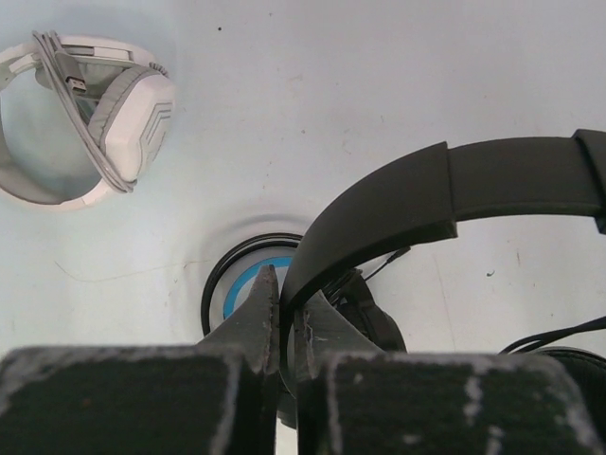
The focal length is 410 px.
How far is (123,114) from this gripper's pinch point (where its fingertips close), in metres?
0.30

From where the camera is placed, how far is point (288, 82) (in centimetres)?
51.0

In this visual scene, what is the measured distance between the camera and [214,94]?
0.49 m

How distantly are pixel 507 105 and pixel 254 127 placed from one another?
34.8 centimetres

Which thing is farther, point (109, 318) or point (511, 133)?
point (511, 133)

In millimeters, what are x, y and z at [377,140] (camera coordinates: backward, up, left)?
(-519, 110, -94)

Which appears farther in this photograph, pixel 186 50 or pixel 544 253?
pixel 544 253

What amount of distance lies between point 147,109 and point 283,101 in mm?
180

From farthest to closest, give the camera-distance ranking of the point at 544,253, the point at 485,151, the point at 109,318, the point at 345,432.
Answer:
the point at 544,253
the point at 109,318
the point at 485,151
the point at 345,432

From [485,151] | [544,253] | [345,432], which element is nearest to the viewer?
[345,432]

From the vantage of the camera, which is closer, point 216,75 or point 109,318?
point 109,318

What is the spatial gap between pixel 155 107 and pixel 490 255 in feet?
1.41

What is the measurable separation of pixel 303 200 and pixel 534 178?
41.7cm

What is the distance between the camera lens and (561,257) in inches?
21.21

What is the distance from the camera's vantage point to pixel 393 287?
1.623 feet

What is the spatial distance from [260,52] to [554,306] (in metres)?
0.50

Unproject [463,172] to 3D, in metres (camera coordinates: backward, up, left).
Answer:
(-0.081, 0.011, -0.032)

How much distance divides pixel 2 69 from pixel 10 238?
0.17 meters

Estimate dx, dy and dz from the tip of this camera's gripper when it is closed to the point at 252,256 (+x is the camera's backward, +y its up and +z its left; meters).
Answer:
(-0.294, -0.013, 0.050)

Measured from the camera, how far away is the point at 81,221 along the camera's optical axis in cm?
44.6

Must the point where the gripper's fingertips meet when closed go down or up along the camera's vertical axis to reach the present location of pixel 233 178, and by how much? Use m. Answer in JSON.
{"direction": "up", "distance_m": 0.076}

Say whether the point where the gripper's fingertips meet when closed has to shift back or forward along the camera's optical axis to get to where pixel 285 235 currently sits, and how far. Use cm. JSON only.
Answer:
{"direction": "forward", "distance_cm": 31.6}

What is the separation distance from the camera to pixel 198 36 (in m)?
0.50

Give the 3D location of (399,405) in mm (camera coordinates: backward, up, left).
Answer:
(-32, -14, -8)

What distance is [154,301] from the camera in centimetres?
44.7

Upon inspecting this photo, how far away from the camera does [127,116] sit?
1.231 ft

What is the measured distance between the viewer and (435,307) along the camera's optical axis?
50.0 centimetres
